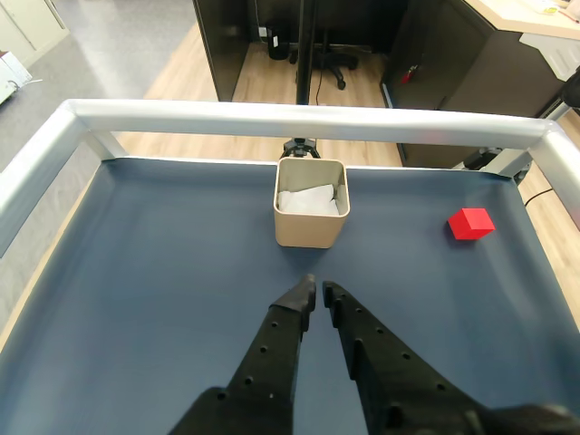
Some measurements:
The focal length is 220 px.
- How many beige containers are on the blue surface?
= There is one beige container on the blue surface.
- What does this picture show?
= A black gripper reaches over a dark blue surface edged by a pale frame, with a beige container holding something white and a small red cube on it, and office furniture in the background.
- Let me know the depth of the red cube at (471, 223). I need it in cm. Round it. Just the number.
= 33
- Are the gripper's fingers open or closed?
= The gripper is nearly closed, with just a narrow gap between its fingertips.
